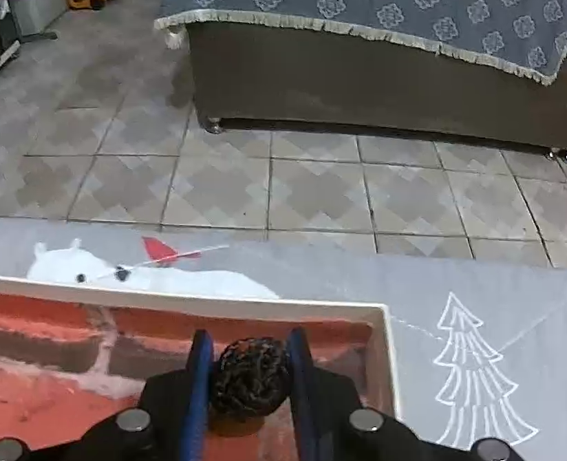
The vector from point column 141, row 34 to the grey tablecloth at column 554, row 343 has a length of 2.36 m.
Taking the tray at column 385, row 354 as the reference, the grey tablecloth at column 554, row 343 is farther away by 0.03 m.
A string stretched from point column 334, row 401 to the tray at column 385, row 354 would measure 0.07 m.
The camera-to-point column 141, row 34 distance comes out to 2.05 m.
